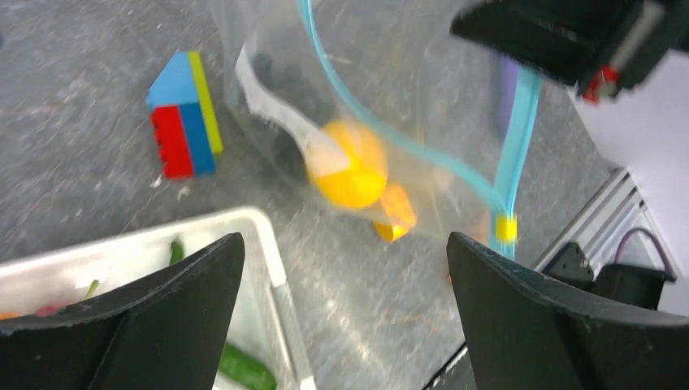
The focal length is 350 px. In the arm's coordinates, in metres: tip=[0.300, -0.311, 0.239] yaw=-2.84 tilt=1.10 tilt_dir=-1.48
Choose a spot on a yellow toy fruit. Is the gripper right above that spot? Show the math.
Yellow toy fruit: at (353, 187)
Going straight down, the gripper lands at: (278, 248)
Gap right in the image ≈ 0.052 m
Gap up in the image ≈ 0.048 m
Image right, in the arm's axes = (cos(yaw), sin(yaw)) = (cos(-2.84), sin(-2.84)) = (-0.955, -0.297)
Image up, in the arm's axes = (-sin(yaw), cos(yaw)) = (0.297, -0.955)
Move = gap right × image right + gap up × image up = 0.052 × (-0.955, -0.297) + 0.048 × (0.297, -0.955) = (-0.035, -0.061) m
Target = tip + move = (0.300, -0.311) + (-0.035, -0.061) = (0.265, -0.372) m
Distance to move = √((-0.035)² + (-0.061)²) = 0.070 m
Lined up (within 0.02 m)? 0.070 ≥ 0.02, so no
